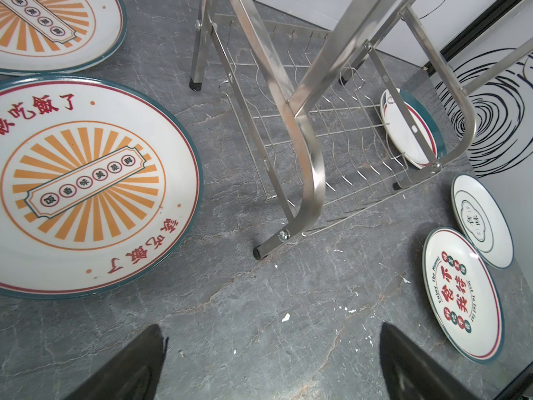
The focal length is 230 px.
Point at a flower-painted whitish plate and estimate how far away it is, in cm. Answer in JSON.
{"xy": [72, 181], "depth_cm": 21.6}
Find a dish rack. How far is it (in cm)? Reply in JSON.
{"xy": [345, 164], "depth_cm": 39.8}
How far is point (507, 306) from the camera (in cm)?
46.8
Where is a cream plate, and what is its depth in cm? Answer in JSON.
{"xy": [479, 216], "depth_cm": 53.1}
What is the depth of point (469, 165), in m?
0.62
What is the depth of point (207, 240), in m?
0.26
